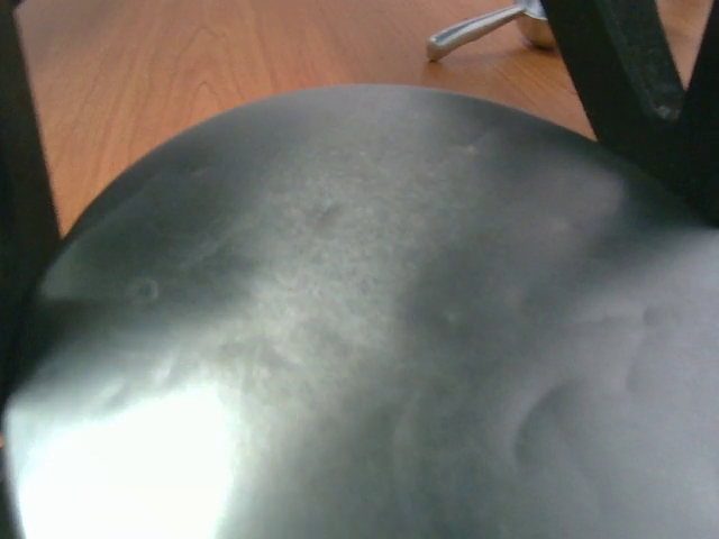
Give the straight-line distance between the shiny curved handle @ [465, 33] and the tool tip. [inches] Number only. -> 9.6
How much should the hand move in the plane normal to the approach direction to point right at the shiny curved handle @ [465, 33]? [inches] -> right: 2.2; up: 3.4
